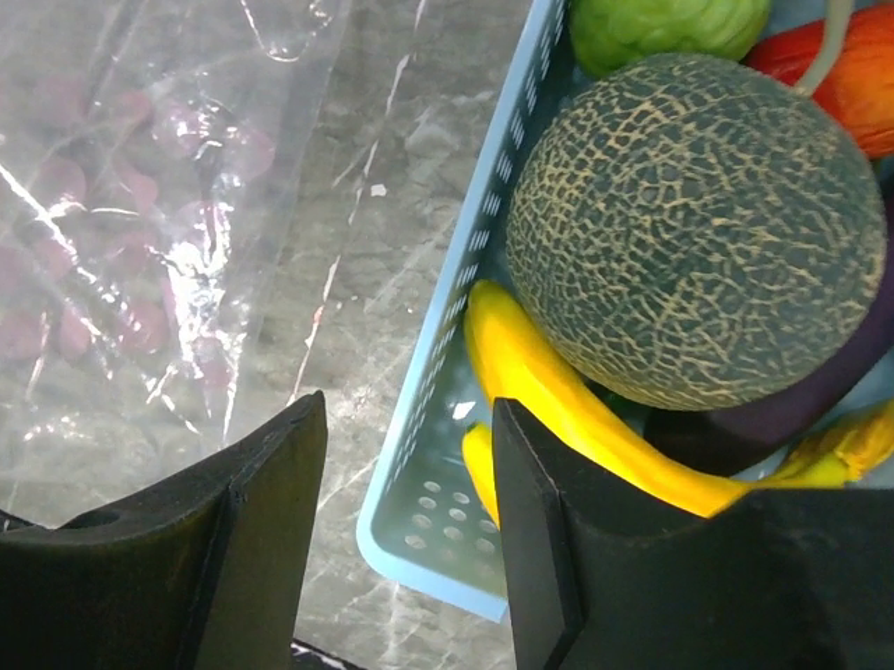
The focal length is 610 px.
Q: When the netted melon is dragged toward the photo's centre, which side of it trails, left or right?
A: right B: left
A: A
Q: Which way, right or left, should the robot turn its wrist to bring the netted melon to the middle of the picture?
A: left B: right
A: B
